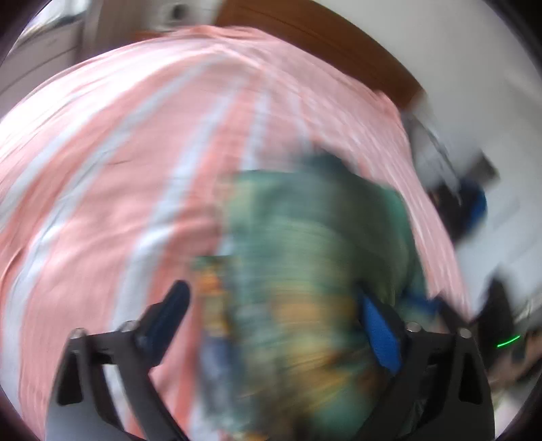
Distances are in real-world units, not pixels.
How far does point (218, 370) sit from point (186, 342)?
0.034 m

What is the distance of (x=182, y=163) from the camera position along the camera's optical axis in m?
0.231

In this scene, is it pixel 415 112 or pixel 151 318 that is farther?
pixel 415 112

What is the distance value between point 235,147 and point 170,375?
0.297m

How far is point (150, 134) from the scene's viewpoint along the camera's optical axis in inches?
8.98

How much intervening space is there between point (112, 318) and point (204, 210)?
14.1 centimetres

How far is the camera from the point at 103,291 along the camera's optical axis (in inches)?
4.89

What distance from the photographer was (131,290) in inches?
5.42

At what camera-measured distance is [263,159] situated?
12.37 inches

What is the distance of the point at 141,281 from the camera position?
0.478ft

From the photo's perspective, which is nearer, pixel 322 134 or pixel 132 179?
pixel 132 179

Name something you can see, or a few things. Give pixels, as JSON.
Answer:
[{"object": "brown wooden headboard", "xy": [322, 38]}]

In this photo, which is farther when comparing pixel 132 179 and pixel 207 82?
pixel 207 82

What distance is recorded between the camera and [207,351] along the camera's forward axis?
0.462 ft

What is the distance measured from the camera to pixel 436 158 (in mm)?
1392

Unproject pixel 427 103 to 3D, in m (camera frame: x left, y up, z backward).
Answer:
(-1.644, 1.270, -1.424)

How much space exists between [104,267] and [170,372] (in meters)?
0.103

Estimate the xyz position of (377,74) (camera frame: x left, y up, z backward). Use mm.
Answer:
(-927, 1301, -1275)
